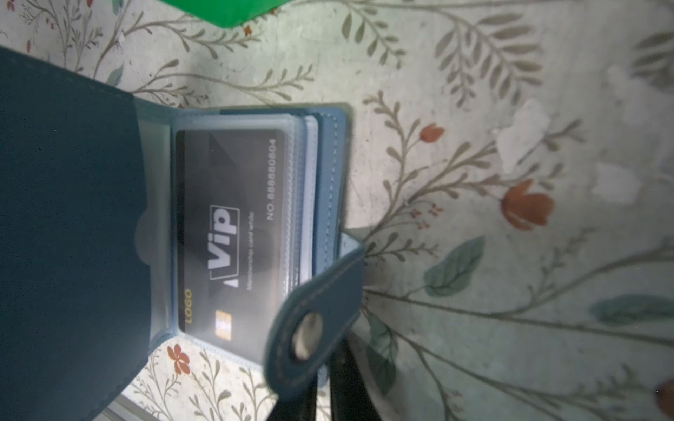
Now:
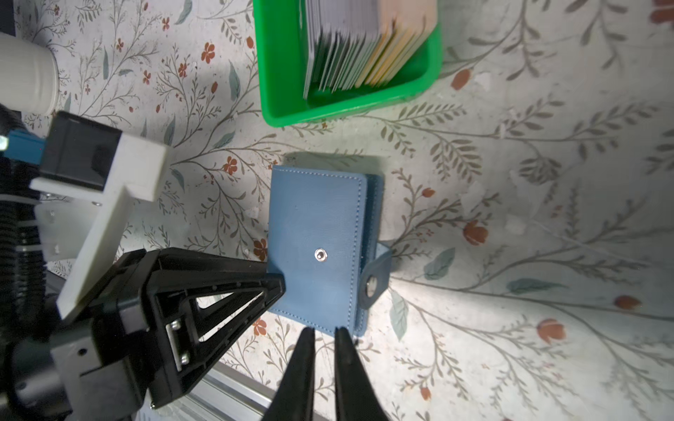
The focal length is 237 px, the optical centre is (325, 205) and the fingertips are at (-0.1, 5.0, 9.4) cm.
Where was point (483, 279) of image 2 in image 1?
[540, 296]
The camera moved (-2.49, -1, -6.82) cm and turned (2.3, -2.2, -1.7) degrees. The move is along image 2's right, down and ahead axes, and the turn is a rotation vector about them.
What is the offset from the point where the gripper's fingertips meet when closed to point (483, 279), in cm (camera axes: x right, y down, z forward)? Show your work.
Match in image 1: (540, 296)
Lens distortion: small
With the camera's turn undone = (540, 296) rotated by (-2.3, 2.2, 1.7) degrees = (558, 318)
Disparity in x = 558 − 483 = 75 px
Pixels from centre = 558 − 325 = 233 px
Depth = (focal length × move right − pixels from centre × move ahead) ÷ disparity = (237 × (-2.49) − 233 × (-6.82)) ÷ 75 = (-590.13 − (-1589.06)) ÷ 75 = 998.93 ÷ 75 = 13.3 cm
Right of the camera ≈ 8.9 cm
Down from the camera ≈ 3.9 cm
Offset = (right, down, depth) − fingertips = (8.9, 3.9, 13.3) − (-0.1, 5.0, 9.4) = (9.0, -1.1, 3.9) cm
Would closing now pinch that exact spot? no
